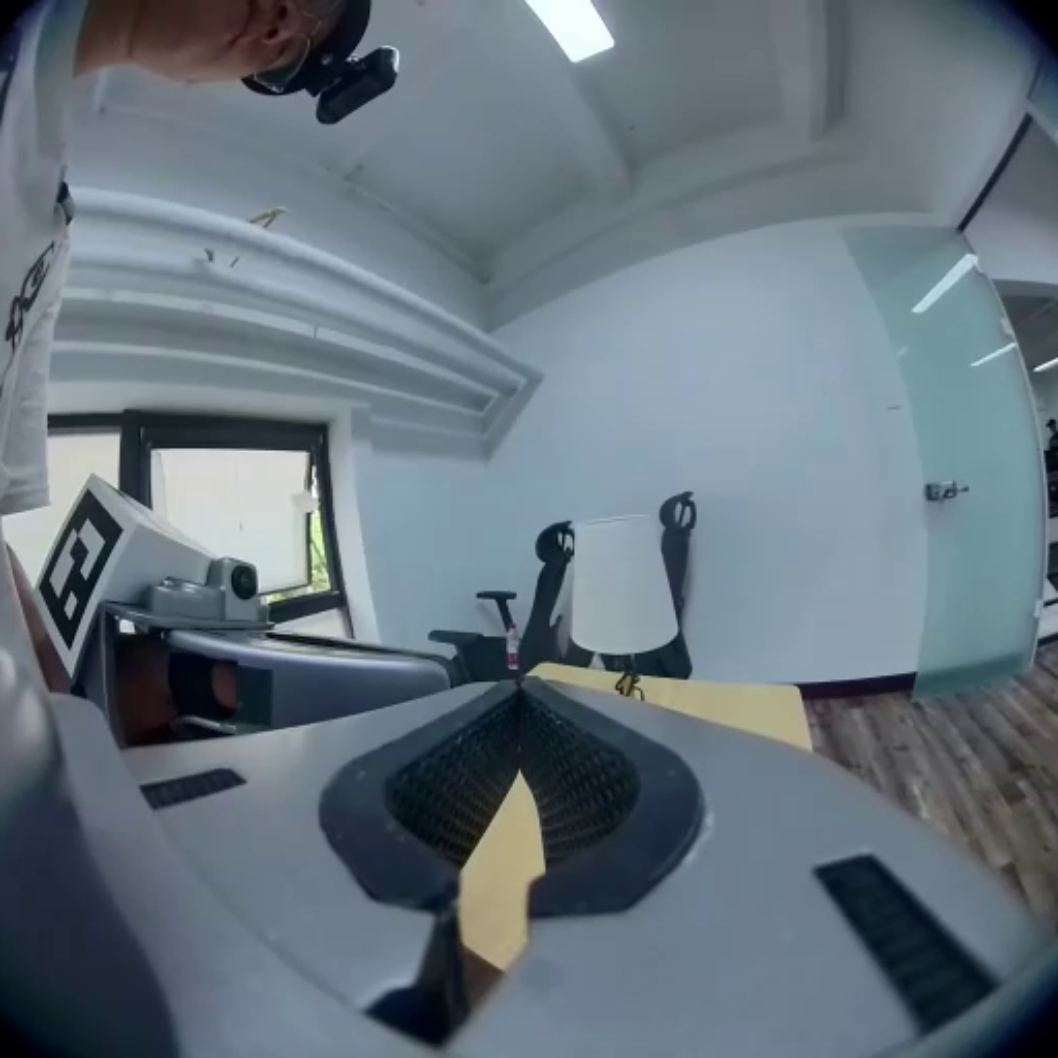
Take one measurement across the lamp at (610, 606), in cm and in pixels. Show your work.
True span: about 13.5 cm
Opposite edges: (573, 606), (672, 606)
Apparent span = 672 - 573 = 99 px
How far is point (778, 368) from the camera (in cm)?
109.1
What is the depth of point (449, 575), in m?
1.718
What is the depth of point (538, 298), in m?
1.773
